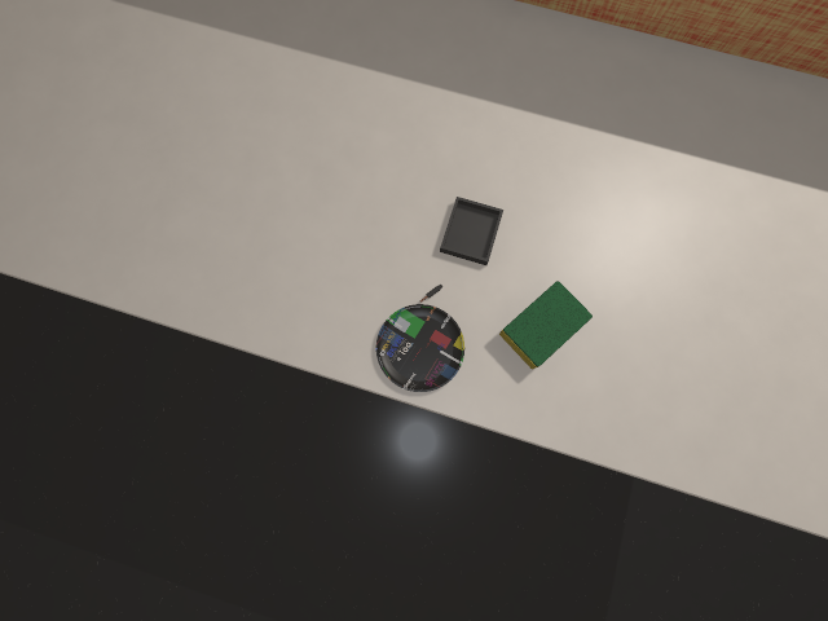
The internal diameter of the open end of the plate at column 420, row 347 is 126 mm.
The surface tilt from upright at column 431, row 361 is 90°.
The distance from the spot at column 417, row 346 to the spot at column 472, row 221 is 219 mm.
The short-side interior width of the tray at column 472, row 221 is 68 mm.
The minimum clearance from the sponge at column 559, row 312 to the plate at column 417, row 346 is 55 mm.
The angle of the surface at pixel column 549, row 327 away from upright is 90°.
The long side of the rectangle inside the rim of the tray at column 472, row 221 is 82 mm.
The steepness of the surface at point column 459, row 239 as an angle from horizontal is 0°.
